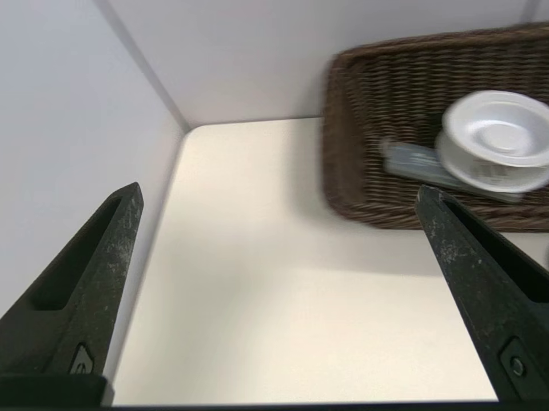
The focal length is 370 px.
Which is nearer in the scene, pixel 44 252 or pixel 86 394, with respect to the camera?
pixel 86 394

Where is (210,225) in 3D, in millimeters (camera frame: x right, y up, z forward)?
(-81, -25, 457)

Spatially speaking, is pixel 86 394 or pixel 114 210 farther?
pixel 114 210

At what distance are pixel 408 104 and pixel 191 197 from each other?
287mm

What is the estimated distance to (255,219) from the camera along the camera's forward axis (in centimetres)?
44.6

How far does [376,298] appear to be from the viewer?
367mm

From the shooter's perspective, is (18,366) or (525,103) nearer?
(18,366)

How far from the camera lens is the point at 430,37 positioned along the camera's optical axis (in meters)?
0.37

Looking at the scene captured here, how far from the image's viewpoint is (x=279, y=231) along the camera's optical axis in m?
0.43

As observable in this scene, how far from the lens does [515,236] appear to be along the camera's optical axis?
1.196ft

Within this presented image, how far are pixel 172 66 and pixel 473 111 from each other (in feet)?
1.12

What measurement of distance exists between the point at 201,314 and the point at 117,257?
327mm

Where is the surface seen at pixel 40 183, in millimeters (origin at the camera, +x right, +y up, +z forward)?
(-207, 19, 312)

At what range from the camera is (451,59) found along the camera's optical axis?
1.227 ft

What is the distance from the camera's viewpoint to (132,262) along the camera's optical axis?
44.3 centimetres

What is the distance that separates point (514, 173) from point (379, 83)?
0.16m

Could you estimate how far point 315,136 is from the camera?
19.14 inches

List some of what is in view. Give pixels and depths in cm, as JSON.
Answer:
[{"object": "white container", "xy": [508, 139], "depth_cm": 36.0}]
